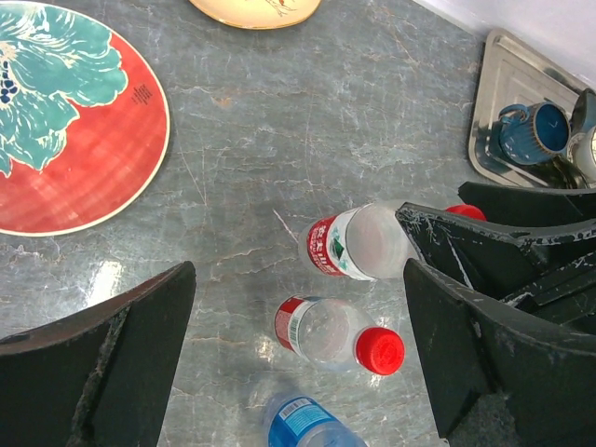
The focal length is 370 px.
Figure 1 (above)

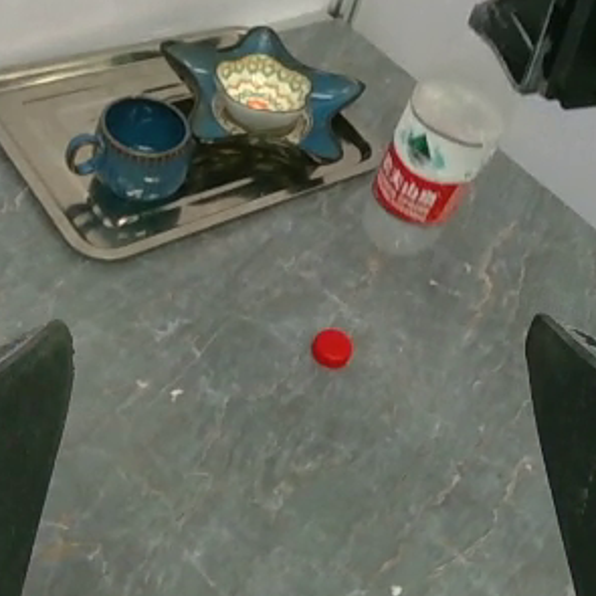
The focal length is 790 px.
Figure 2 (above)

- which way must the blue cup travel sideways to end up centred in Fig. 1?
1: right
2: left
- 2
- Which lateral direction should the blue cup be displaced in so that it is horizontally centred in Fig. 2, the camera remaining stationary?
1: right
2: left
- 1
